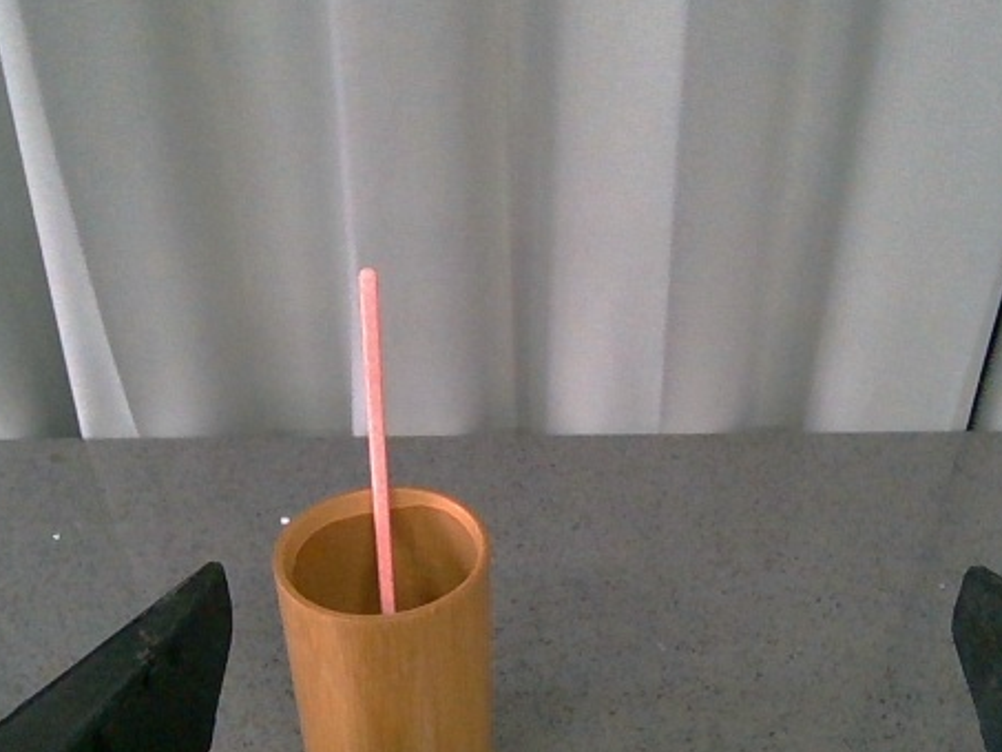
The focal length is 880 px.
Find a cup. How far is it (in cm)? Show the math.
Location: (392, 688)
Edges: (289, 669), (489, 666)
Size in the image = sqrt((489 - 289)^2 + (669 - 666)^2) = 200 px
Real size ≈ 7.7 cm
Distance from the camera = focal length * real size / size in the image = 880 * 7.7 / 200 = 33.9 cm
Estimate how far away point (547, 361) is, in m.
0.639
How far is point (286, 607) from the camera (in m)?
0.327
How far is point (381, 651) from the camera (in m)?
0.315
